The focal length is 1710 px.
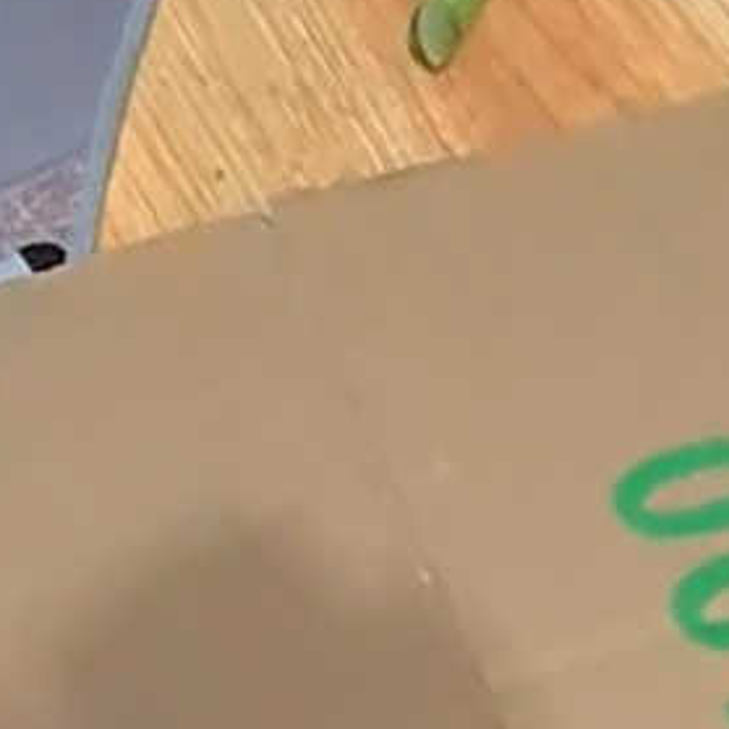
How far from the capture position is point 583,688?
12.42 inches

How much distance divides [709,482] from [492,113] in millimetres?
107

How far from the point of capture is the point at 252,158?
0.393m

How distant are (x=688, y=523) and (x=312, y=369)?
0.256ft

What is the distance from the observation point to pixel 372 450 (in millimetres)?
341

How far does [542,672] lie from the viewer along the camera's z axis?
318mm

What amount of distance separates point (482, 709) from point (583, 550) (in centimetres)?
4.0

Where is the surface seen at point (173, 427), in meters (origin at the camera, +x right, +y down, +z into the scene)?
(-0.037, 0.012, 0.331)

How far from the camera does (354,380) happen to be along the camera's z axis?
1.143ft

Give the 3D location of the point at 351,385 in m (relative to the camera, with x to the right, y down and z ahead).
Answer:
(-0.003, 0.004, 0.347)

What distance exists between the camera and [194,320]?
347 millimetres

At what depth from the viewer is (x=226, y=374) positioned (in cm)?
34.1

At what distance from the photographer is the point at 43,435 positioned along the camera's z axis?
12.90 inches

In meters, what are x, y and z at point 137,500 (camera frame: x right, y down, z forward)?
(-0.043, 0.026, 0.324)

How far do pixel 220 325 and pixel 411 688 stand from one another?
8.3cm

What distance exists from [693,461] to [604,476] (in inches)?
0.69

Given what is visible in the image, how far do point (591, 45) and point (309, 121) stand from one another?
73 mm

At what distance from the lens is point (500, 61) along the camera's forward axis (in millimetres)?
413
